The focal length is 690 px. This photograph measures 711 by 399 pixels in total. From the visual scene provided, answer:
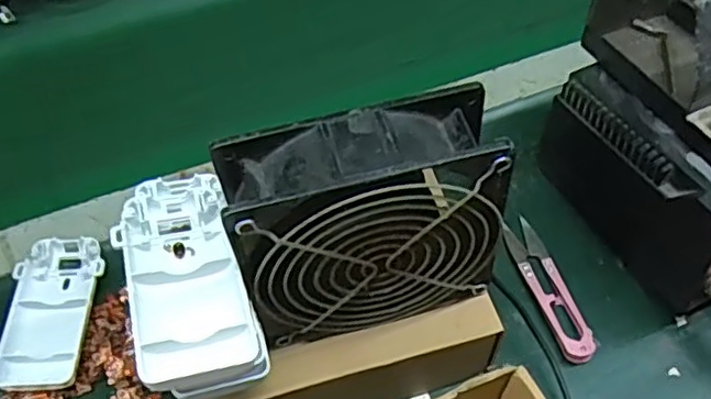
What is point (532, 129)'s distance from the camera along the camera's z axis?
50.4cm

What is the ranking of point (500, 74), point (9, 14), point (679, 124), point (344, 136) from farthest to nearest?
point (9, 14) → point (500, 74) → point (679, 124) → point (344, 136)

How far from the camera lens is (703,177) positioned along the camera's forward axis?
0.365 m

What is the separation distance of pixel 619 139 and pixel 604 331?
114 millimetres

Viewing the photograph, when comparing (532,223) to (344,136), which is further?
(532,223)

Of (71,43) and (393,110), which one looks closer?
(393,110)

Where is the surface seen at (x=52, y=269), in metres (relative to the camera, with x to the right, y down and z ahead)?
(-0.189, 0.044, 0.432)

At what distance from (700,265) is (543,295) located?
9.0 cm

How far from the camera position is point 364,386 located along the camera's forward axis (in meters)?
0.380

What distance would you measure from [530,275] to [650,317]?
0.076 meters

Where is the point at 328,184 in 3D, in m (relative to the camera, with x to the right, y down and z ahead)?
(-0.011, -0.006, 0.267)

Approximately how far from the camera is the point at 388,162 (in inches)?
10.62

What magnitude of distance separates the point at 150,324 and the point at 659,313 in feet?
1.001

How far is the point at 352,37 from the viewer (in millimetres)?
670

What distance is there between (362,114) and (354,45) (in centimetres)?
40.3

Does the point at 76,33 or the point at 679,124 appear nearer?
the point at 679,124

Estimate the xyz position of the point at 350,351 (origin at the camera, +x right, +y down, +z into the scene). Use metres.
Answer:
(-0.003, 0.077, 0.351)

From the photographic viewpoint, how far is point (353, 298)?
1.086 feet

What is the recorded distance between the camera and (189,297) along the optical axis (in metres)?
0.284

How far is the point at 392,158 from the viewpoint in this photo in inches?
10.66

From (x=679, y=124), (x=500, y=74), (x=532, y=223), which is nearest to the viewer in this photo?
(x=679, y=124)

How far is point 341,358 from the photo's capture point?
0.349 meters

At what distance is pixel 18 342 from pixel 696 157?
1.291 ft
